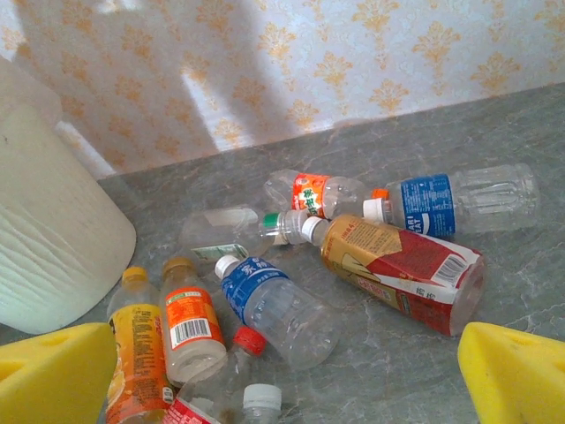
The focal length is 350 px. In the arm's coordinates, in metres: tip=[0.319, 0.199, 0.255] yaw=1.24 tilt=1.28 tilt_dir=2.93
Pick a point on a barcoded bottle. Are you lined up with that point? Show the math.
Barcoded bottle: at (192, 340)
Where the gripper would land, going straight down: below the image
Offset right in the image: about -0.161 m
Offset up in the image: about 0.102 m
Image right, in the arm's axes = (cos(yaw), sin(yaw)) = (cos(1.24), sin(1.24)) = (0.325, 0.946)
Image up, in the arm's axes = (-sin(yaw), cos(yaw)) = (-0.946, 0.325)
Move = offset right * image right + offset up * image up = -0.161 * (0.325, 0.946) + 0.102 * (-0.946, 0.325) = (-0.149, -0.119) m
Target = tip + move = (0.319, 0.199) + (-0.149, -0.119) = (0.170, 0.080) m
Length of the move = sqrt((-0.149)^2 + (-0.119)^2) = 0.191 m
Lined up (within 0.02 m)? 0.191 >= 0.02, so no
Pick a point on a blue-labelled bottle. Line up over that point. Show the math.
Blue-labelled bottle: at (295, 321)
Where the gripper would land, going straight down: below the image
Offset right in the image: about -0.061 m
Offset up in the image: about 0.103 m
Image right, in the arm's axes = (cos(yaw), sin(yaw)) = (cos(1.24), sin(1.24)) = (0.325, 0.946)
Image up, in the arm's axes = (-sin(yaw), cos(yaw)) = (-0.946, 0.325)
Move = offset right * image right + offset up * image up = -0.061 * (0.325, 0.946) + 0.103 * (-0.946, 0.325) = (-0.117, -0.024) m
Target = tip + move = (0.319, 0.199) + (-0.117, -0.024) = (0.202, 0.175) m
Length of the move = sqrt((-0.117)^2 + (-0.024)^2) = 0.119 m
Lined up before the move (within 0.02 m)? 0.119 >= 0.02, so no
